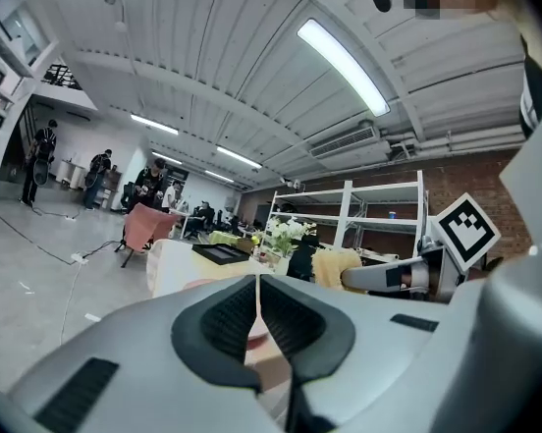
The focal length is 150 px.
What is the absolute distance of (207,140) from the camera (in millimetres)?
3527

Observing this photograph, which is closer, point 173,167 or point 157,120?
point 157,120

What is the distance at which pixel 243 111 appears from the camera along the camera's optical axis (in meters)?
2.082

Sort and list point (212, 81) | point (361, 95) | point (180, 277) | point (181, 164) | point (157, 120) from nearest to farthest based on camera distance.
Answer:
point (180, 277) → point (361, 95) → point (212, 81) → point (157, 120) → point (181, 164)

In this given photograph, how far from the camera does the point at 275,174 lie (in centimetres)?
466.8

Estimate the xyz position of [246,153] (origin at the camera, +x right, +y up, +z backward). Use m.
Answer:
(-0.660, 1.768, -3.881)

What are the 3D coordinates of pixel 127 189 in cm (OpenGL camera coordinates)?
(-442.7, 76.2, -331.1)

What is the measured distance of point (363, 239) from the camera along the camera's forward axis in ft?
7.373

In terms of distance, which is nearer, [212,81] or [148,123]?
[212,81]

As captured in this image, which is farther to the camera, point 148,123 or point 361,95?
point 148,123

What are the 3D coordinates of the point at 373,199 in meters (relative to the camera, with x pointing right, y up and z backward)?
(1.638, 0.236, -2.138)

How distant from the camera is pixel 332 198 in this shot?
8.646ft

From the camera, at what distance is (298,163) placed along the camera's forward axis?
3692 mm

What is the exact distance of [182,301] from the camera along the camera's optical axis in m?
0.065

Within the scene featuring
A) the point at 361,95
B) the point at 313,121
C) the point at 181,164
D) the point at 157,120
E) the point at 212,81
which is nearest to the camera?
the point at 361,95

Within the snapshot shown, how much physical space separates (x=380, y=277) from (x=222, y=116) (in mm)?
3301

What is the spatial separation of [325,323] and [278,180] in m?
4.798

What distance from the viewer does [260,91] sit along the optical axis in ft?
5.793

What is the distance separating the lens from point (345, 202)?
2.050 m

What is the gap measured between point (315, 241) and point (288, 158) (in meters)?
2.312

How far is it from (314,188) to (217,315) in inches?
145.73

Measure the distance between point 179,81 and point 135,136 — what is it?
3.492 meters

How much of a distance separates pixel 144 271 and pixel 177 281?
1.814 m
